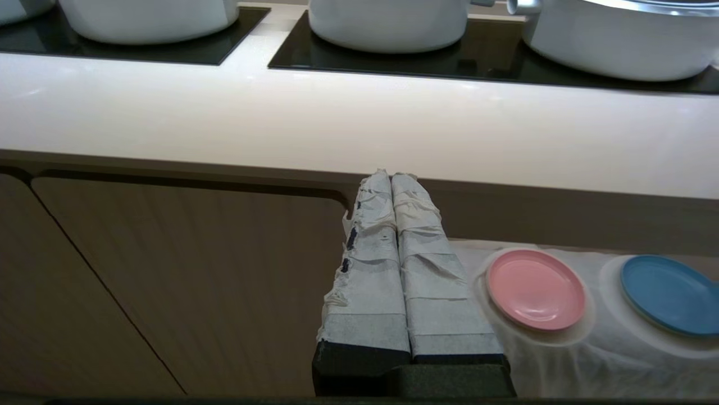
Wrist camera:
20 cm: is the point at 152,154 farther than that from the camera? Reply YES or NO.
YES

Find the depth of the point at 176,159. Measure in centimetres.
Somewhere near 41.5 cm.

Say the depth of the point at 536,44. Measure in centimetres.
Around 66.5 cm.

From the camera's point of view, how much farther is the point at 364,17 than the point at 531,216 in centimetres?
18.6 cm farther.

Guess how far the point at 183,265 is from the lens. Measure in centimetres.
54.4 cm, roughly.

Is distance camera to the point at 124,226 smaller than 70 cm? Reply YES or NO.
YES

